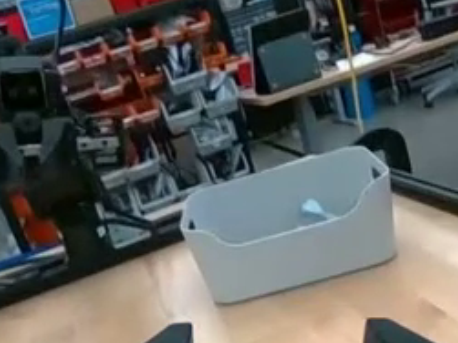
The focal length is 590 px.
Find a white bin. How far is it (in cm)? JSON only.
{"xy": [263, 250], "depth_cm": 52.4}
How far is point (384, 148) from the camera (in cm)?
79.7
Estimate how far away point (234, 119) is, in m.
2.367
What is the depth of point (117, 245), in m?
0.753
